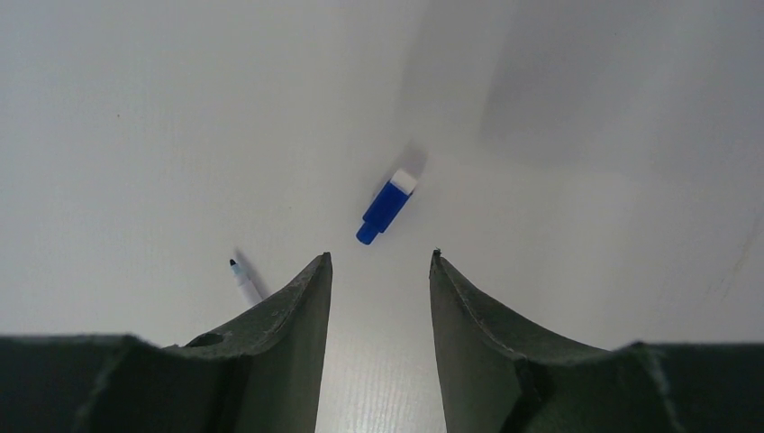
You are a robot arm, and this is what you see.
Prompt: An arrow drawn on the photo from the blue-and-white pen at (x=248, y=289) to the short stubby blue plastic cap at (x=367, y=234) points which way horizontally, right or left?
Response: right

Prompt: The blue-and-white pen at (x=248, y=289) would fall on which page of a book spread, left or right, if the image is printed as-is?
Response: left

